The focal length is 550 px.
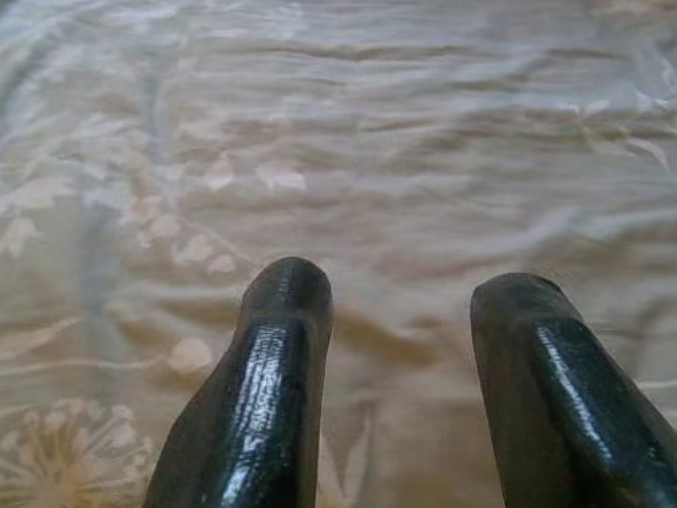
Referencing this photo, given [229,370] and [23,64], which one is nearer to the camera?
[229,370]

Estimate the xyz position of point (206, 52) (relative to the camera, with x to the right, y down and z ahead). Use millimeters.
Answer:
(-112, -171, 462)

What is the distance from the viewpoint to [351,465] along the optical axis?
0.256m

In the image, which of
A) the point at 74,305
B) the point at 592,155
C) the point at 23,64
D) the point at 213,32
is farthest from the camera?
the point at 213,32

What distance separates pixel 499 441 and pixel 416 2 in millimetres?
534

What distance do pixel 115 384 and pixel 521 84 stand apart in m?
0.380

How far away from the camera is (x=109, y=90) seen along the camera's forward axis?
1.382 feet

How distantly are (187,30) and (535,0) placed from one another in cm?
35.1

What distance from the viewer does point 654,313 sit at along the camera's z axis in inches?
11.99

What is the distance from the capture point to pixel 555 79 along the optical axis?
45.4 cm

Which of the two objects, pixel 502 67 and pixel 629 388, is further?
pixel 502 67

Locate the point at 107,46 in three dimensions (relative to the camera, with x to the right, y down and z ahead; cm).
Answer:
(-19.5, -17.5, 46.0)

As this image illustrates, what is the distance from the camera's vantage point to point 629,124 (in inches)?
16.32

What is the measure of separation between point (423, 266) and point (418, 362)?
0.063 metres

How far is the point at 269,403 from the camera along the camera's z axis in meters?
0.061

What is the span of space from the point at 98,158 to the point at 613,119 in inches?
15.26

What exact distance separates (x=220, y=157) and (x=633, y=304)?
28.3cm

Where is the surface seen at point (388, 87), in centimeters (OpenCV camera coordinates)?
(4.0, -13.5, 43.7)

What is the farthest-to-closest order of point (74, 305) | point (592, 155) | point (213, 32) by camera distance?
point (213, 32), point (592, 155), point (74, 305)

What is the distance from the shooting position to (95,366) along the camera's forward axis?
27.5 centimetres

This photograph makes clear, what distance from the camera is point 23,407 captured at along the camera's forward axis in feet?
0.857

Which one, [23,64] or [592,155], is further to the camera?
[23,64]

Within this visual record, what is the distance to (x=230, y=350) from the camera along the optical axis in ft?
0.239
